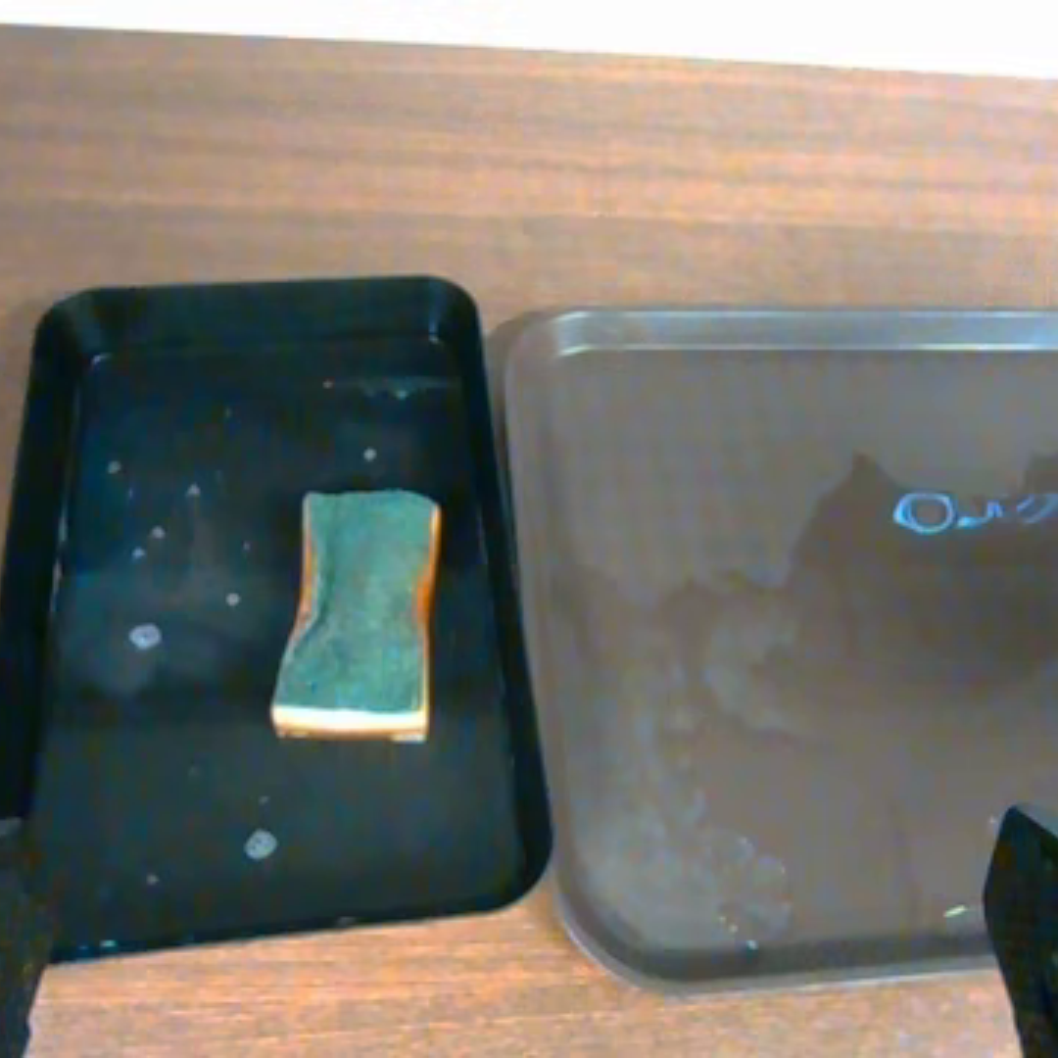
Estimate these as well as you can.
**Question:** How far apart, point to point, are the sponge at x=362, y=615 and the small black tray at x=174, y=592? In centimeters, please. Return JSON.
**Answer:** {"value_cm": 8.5}

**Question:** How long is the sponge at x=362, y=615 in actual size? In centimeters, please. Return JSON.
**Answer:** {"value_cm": 9.6}

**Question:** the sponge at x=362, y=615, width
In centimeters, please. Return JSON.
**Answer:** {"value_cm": 4.9}

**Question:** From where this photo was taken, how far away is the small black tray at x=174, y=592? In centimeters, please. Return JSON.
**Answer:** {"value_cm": 38.1}

